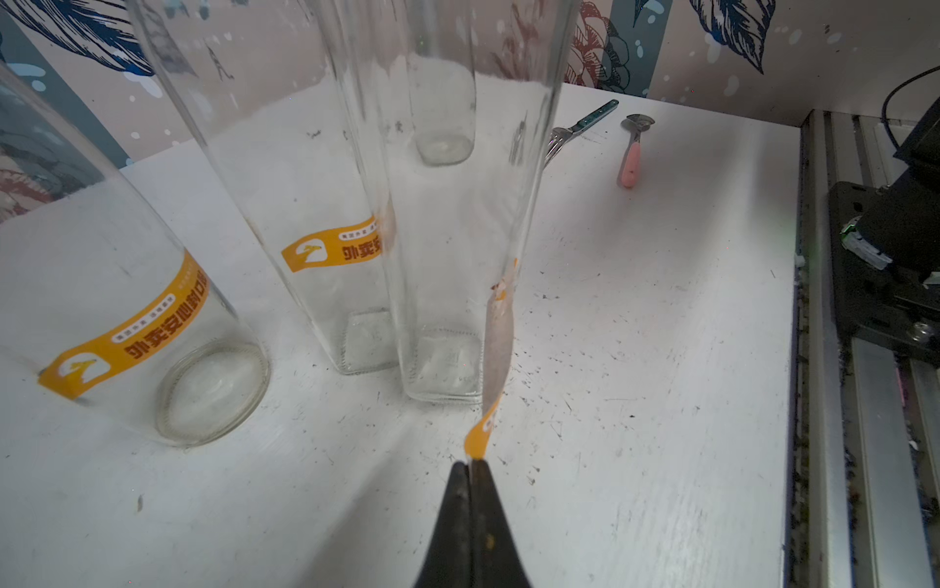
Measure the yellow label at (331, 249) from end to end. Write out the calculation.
Actual span ≈ 4.1 cm
Opposite edges: (285, 262), (379, 236)
Apparent span = √((379 - 285)² + (262 - 236)²) = 98 px
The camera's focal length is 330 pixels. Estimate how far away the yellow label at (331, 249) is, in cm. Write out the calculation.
Distance from the camera = focal length × actual span / apparent span = 330 × 4.1 / 98 = 13.8 cm
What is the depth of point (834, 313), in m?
0.250
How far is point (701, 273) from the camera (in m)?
0.278
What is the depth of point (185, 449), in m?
0.199
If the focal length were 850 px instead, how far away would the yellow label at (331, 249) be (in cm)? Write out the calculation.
Distance from the camera = focal length × actual span / apparent span = 850 × 4.1 / 98 = 35.6 cm
